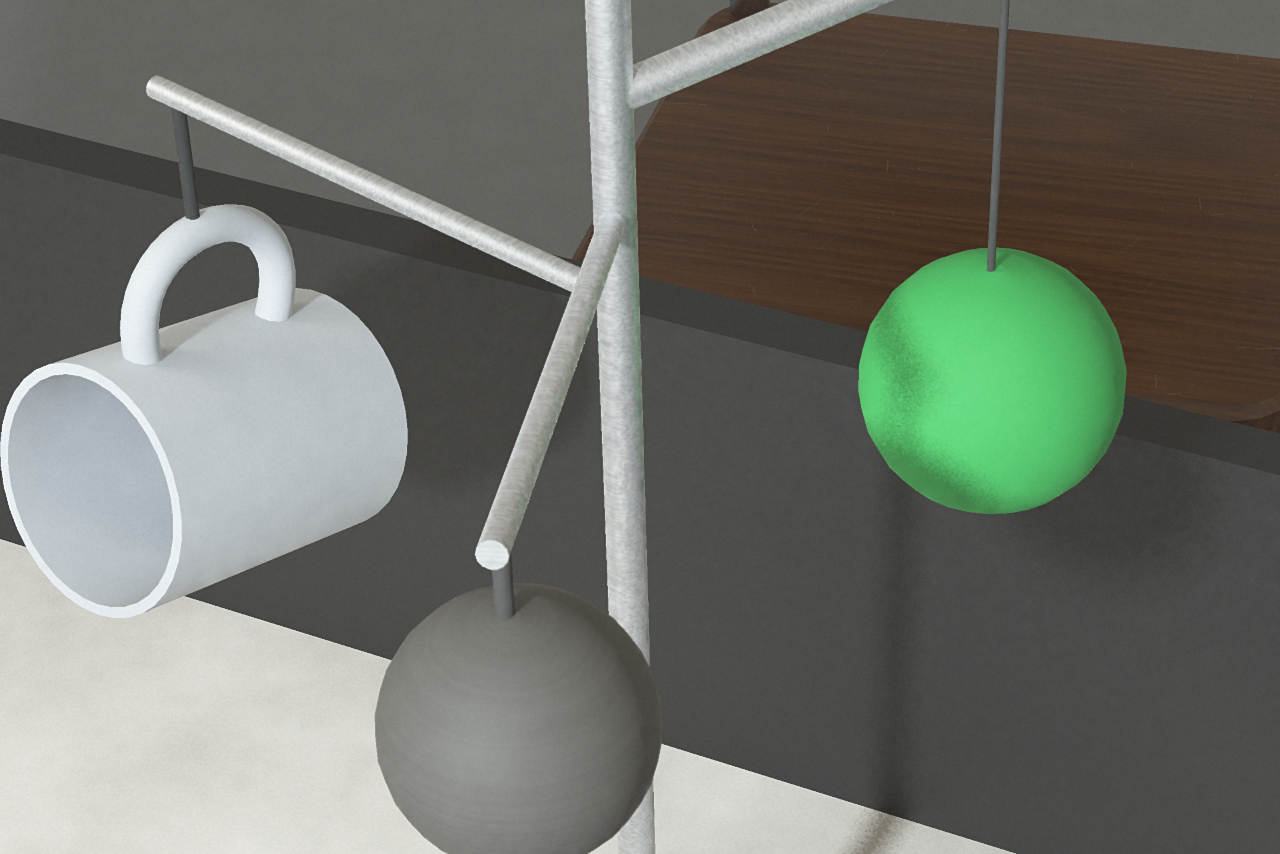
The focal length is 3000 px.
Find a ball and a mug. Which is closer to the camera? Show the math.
Ball: pixel (518, 725), depth ≈ 55.0 cm
Mug: pixel (223, 423), depth ≈ 78.1 cm
Depths: 55.0 < 78.1
Closer to the camera: ball
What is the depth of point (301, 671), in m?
1.082
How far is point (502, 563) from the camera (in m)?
0.544
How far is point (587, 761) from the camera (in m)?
0.554
